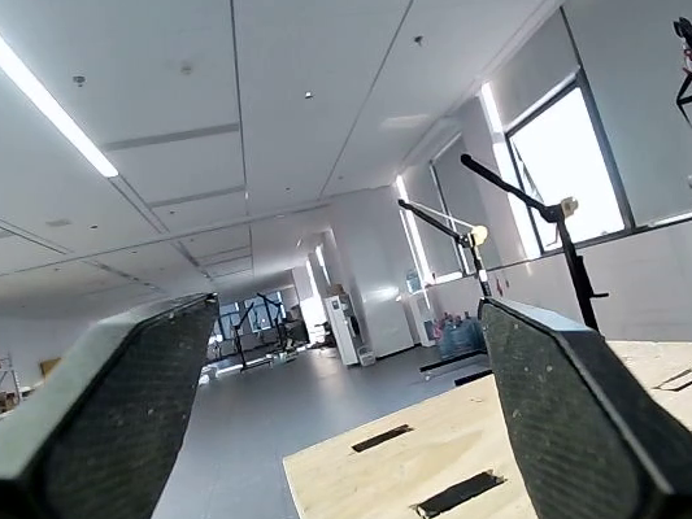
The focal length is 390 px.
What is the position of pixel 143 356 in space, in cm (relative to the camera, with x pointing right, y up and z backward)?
(-3.5, -1.7, -6.9)

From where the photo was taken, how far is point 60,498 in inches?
1.97

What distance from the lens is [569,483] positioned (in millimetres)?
61

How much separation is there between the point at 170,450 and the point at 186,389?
12mm

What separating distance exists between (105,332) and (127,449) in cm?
1.9

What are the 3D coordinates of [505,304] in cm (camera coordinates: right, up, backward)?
(3.6, -1.0, -8.7)

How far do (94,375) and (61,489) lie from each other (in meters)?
0.015

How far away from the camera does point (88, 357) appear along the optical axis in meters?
0.063

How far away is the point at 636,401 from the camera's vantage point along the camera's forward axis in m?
0.054

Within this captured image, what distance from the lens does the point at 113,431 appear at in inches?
2.38

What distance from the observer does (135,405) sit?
0.216ft

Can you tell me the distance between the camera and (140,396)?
0.220 feet

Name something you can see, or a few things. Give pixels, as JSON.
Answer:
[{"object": "seat board", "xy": [383, 469]}]

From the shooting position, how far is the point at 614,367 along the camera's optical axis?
6.0cm
